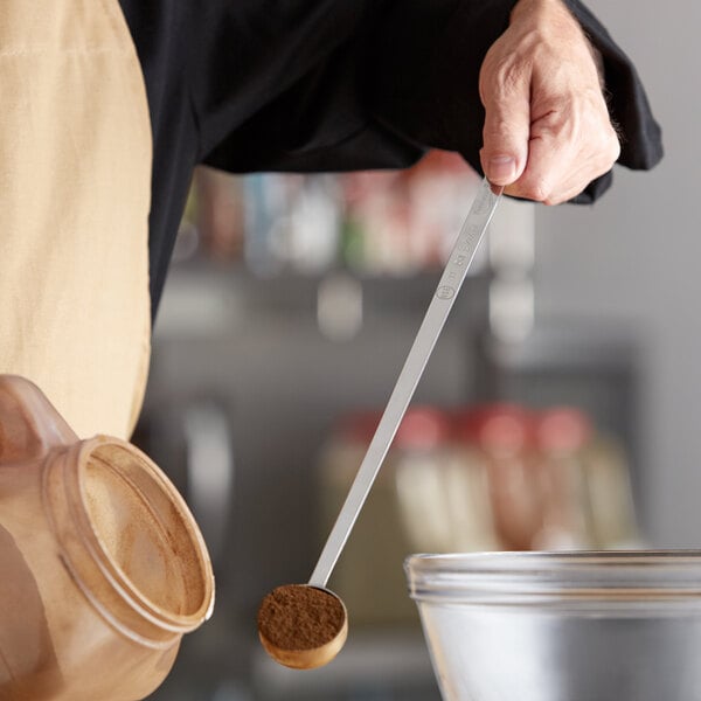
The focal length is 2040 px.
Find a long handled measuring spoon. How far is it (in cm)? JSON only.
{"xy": [311, 603], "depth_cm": 105.8}
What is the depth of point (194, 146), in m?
1.50
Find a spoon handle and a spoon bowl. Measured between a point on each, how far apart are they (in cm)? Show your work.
Spoon handle: pixel (410, 375), depth ≈ 114.3 cm
Spoon bowl: pixel (303, 625), depth ≈ 104.1 cm
Gap in the image plane ≈ 13.9 cm
Depth gap = 114.3 − 104.1 = 10.2 cm
Straight-line distance = √(gap in the image plane² + depth gap²) = √(13.9² + 10.2²) = 17.2 cm
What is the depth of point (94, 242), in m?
1.35
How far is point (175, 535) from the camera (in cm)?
98.1
